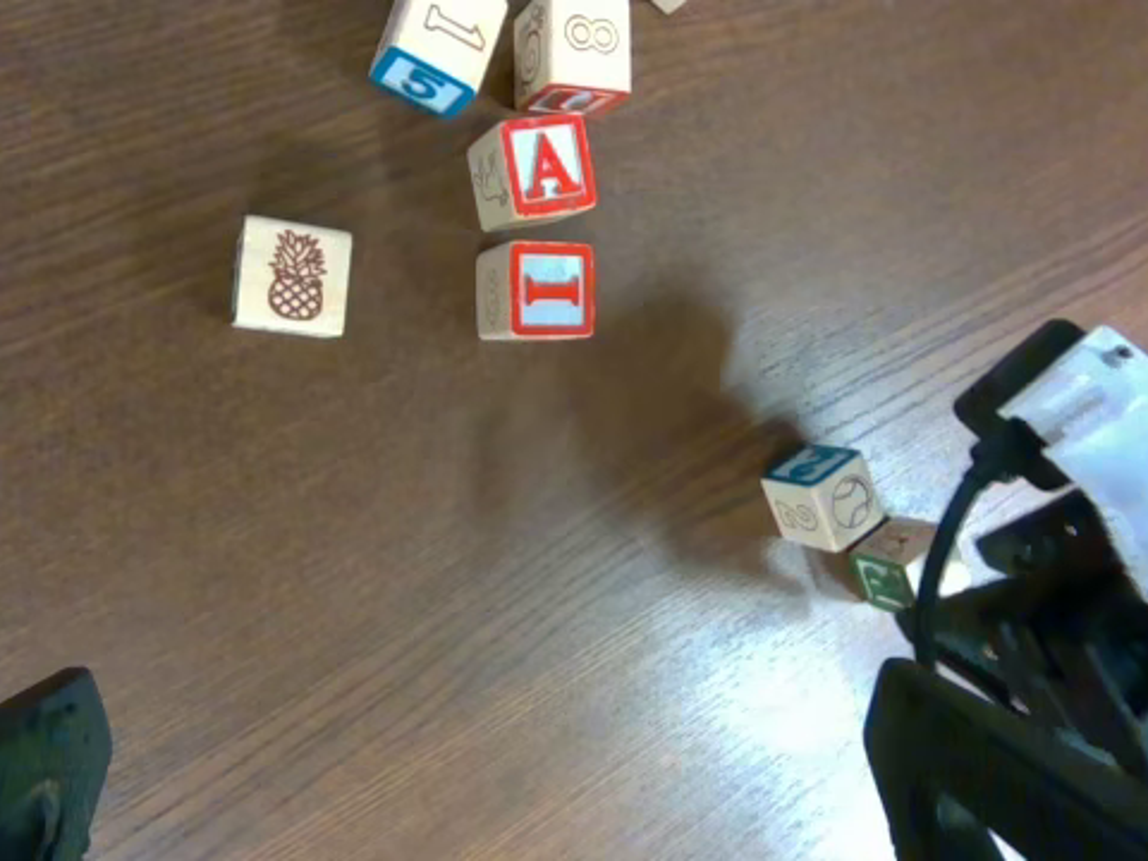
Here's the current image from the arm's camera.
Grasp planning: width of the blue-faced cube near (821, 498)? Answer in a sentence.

The physical width of the blue-faced cube near (821, 498) comes out to 39 mm.

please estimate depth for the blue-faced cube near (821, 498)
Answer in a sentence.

The z-distance from the camera to the blue-faced cube near (821, 498) is 295 mm.

